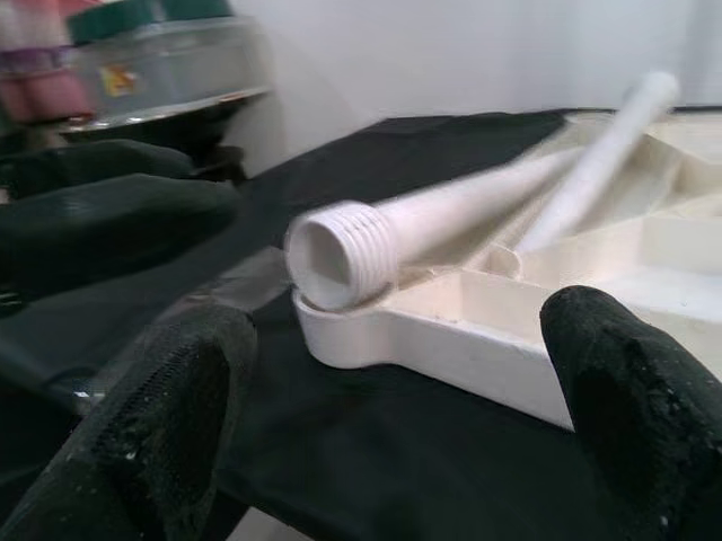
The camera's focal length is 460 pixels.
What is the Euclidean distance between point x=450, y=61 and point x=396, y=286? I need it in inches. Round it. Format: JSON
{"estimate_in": 28}

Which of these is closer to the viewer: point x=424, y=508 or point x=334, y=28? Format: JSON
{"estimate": "point x=424, y=508"}

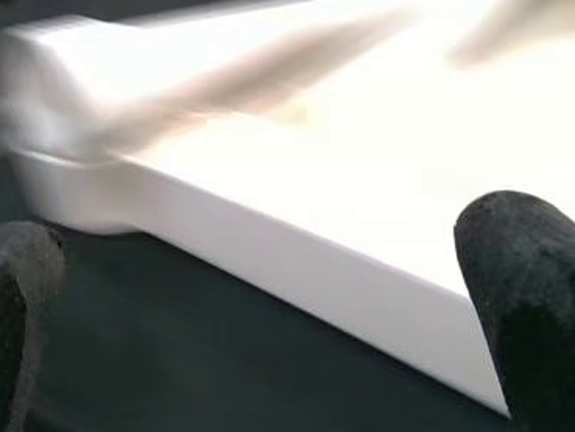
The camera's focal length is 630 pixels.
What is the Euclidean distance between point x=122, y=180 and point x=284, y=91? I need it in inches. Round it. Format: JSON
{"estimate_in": 3}

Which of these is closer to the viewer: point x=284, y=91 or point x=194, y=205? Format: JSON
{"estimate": "point x=194, y=205"}

